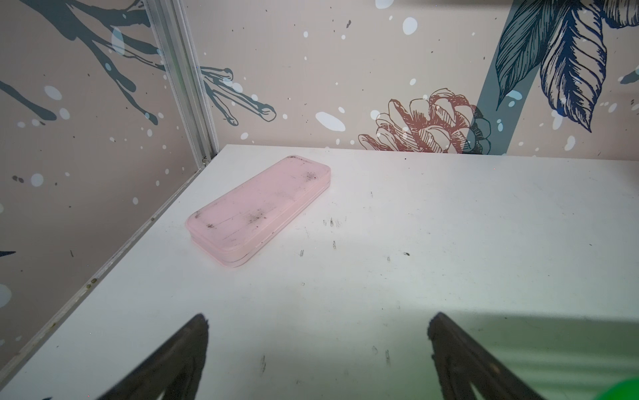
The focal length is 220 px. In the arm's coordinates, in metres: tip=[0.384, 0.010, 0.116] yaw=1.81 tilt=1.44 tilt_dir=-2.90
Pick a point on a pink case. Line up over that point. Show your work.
Pink case: at (238, 222)
Spot straight below the gripper: below the picture
Gap right in the picture ≈ -0.088 m
Gap up in the picture ≈ 0.148 m
Picture right, in the arm's axes = (cos(yaw), sin(yaw)) = (cos(1.81), sin(1.81)) = (-0.237, 0.972)
Picture up, in the arm's axes = (-sin(yaw), cos(yaw)) = (-0.972, -0.237)
Move = gap right × picture right + gap up × picture up = -0.088 × (-0.237, 0.972) + 0.148 × (-0.972, -0.237) = (-0.123, -0.121) m
Target = tip + move = (0.384, 0.010) + (-0.123, -0.121) = (0.261, -0.111) m
Length of the move = √((-0.123)² + (-0.121)²) = 0.173 m
Lined up before moving (within 0.02 m)? 0.173 ≥ 0.02, so no
